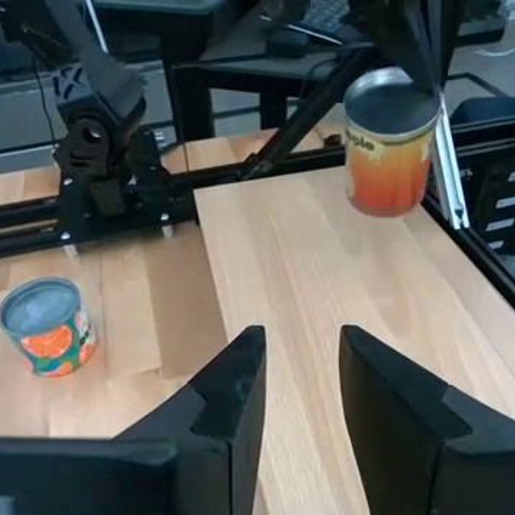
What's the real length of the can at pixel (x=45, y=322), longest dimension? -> 8.3 centimeters
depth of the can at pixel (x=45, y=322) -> 36.7 centimeters
